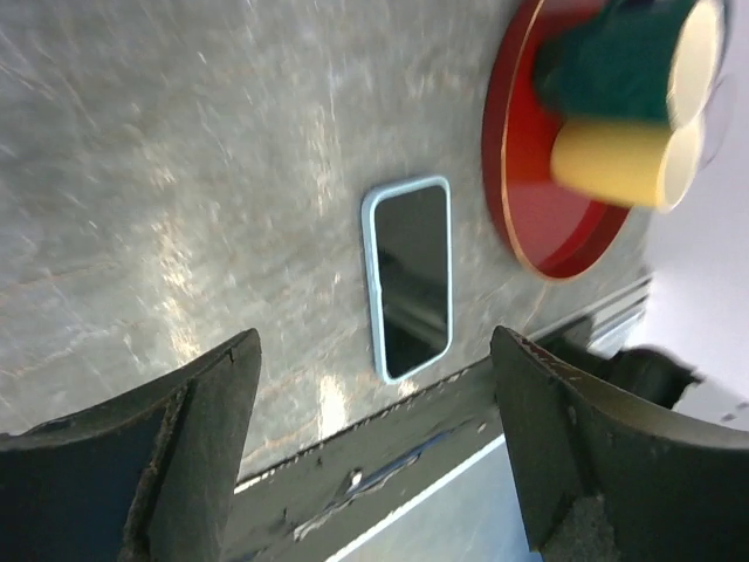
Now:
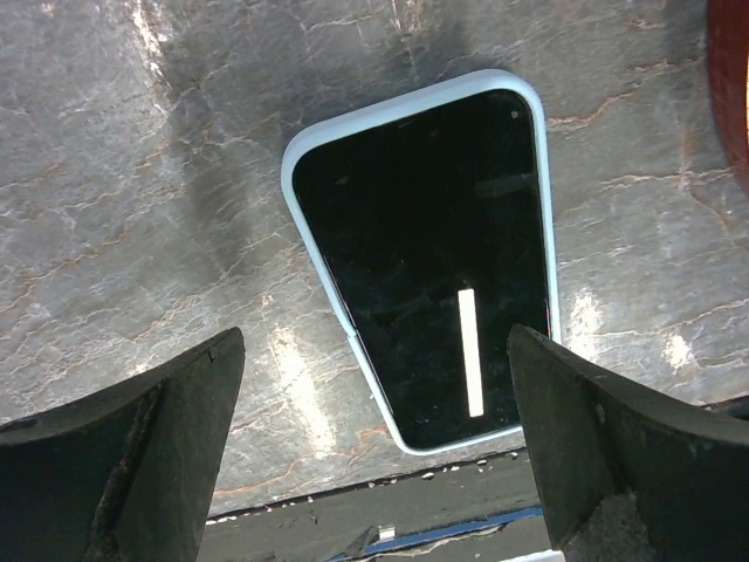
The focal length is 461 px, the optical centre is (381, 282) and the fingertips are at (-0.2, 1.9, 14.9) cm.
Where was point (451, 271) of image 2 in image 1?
[420, 265]
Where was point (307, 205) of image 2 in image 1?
[376, 223]
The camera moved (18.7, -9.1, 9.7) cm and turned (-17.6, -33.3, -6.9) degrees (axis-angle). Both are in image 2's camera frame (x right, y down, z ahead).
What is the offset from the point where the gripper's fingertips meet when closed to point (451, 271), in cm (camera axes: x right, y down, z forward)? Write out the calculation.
Same point in image 1: (420, 265)
Lens distortion: small
Without the rotation = (420, 265) rotated by (17.6, 33.3, 6.9) degrees = (774, 113)
Disparity in x = 774 − 451 = 323 px
Pixels from centre = 774 − 381 = 393 px
Depth = (focal length × move right − pixels from centre × move ahead) ÷ disparity = (461 × 18.7 − 393 × 9.7) ÷ 323 = (8620.7 − 3812.1) ÷ 323 = 4808.6 ÷ 323 = 14.9 cm
Right of the camera = (x − centre x) × depth ÷ focal length = (451 − 381) × 14.9 ÷ 461 = 2.3 cm
Down from the camera = (y − centre y) × depth ÷ focal length = (271 − 282) × 14.9 ÷ 461 = -0.4 cm
Offset = (right, down, depth) − fingertips = (2.3, -0.4, 14.9) − (-0.2, 1.9, 14.9) = (2.5, -2.3, 0.0) cm
Between the fingers? no
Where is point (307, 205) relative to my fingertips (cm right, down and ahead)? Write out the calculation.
Same point in image 1: (376, 223)
Lens distortion: small
Without the rotation = (376, 223) rotated by (17.6, 33.3, 6.9) degrees = (717, 54)
Disparity in x = 717 − 307 = 410 px
Pixels from centre = 717 − 381 = 336 px
Depth = (focal length × move right − pixels from centre × move ahead) ÷ disparity = (461 × 18.7 − 336 × 9.7) ÷ 410 = (8620.7 − 3259.2) ÷ 410 = 5361.5 ÷ 410 = 13.1 cm
Right of the camera = (x − centre x) × depth ÷ focal length = (307 − 381) × 13.1 ÷ 461 = -2.1 cm
Down from the camera = (y − centre y) × depth ÷ focal length = (205 − 282) × 13.1 ÷ 461 = -2.2 cm
Offset = (right, down, depth) − fingertips = (-2.1, -2.2, 13.1) − (-0.2, 1.9, 14.9) = (-1.9, -4.1, -1.8) cm
Between the fingers? no
